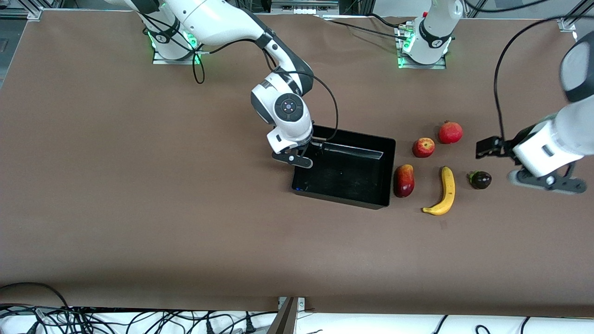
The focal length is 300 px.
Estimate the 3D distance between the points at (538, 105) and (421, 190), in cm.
60.9
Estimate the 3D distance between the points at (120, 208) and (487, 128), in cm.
138.7
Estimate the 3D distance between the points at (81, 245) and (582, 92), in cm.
133.6
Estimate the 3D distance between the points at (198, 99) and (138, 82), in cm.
26.5
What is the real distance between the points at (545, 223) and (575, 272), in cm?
17.1
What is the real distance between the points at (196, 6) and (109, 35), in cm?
91.0
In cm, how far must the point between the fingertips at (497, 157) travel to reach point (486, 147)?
10.6
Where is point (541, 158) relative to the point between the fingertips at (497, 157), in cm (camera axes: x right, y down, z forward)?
-6.6, 0.9, -20.8
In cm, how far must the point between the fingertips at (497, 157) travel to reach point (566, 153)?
21.9
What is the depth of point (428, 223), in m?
1.046
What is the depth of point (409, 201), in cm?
107.0
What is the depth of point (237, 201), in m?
1.068
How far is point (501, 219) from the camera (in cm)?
104.9
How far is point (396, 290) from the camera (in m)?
0.976
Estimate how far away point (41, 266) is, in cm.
99.9
